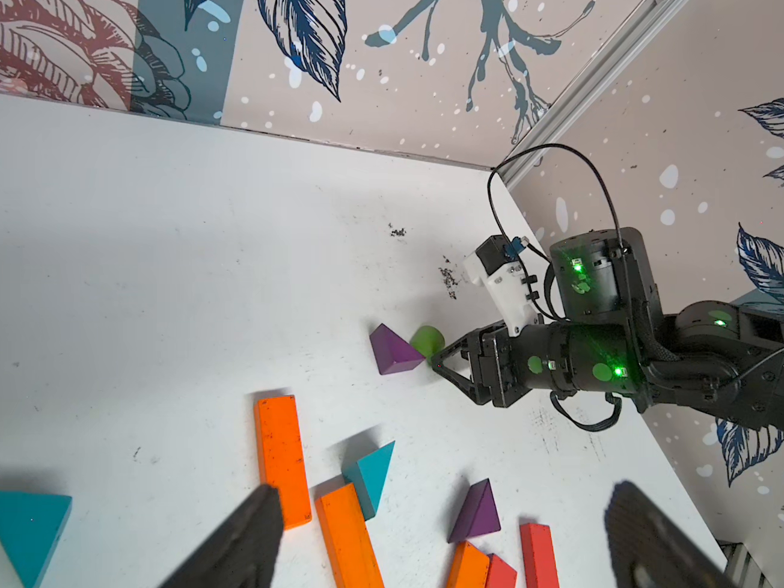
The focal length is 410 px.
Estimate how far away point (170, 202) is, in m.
0.377
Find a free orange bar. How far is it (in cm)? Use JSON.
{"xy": [339, 508], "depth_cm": 30.9}
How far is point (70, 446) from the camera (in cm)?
25.1
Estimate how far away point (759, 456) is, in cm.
60.6
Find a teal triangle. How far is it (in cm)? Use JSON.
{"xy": [26, 517], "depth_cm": 20.6}
